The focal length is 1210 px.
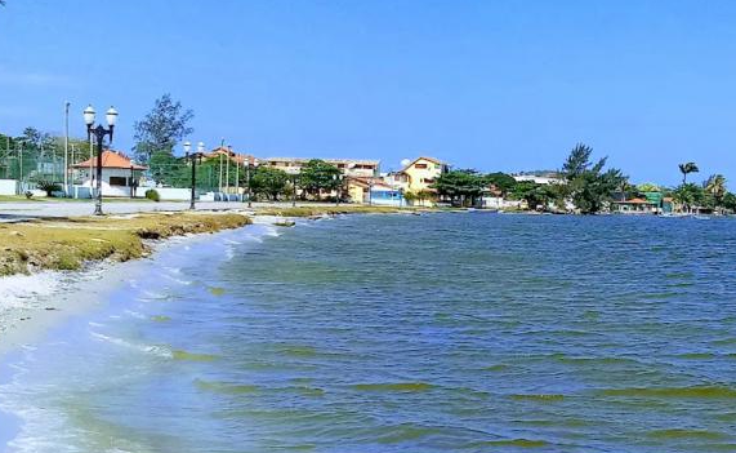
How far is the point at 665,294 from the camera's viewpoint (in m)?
28.3

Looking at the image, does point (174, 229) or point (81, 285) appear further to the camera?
point (174, 229)

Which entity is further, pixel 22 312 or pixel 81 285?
pixel 81 285

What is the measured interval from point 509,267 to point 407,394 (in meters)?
26.4

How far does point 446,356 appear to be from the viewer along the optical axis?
52.7 ft

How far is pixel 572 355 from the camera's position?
16363 mm

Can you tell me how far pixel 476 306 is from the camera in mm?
23990

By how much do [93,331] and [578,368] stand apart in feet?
20.4

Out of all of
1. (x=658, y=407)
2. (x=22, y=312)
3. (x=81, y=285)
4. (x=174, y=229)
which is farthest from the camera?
(x=174, y=229)

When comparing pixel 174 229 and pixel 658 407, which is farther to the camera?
pixel 174 229

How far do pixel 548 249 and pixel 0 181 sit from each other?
128 feet

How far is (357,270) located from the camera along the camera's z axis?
3405cm

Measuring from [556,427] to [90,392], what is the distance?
438 centimetres

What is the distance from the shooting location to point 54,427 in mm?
9670

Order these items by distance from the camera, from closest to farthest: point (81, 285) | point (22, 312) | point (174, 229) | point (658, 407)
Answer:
point (658, 407) → point (22, 312) → point (81, 285) → point (174, 229)

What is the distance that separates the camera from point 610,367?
597 inches

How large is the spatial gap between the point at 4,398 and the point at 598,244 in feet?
188

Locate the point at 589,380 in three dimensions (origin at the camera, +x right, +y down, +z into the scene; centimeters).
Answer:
(264, 182, 1412)

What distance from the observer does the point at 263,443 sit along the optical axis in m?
10.1

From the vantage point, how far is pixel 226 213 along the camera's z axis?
212 feet

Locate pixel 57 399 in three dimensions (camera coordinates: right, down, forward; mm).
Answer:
(-2736, 1538, 10893)

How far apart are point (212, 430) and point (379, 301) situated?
1397 centimetres

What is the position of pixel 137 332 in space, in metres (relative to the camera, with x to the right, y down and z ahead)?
(-3.07, 1.43, 16.45)
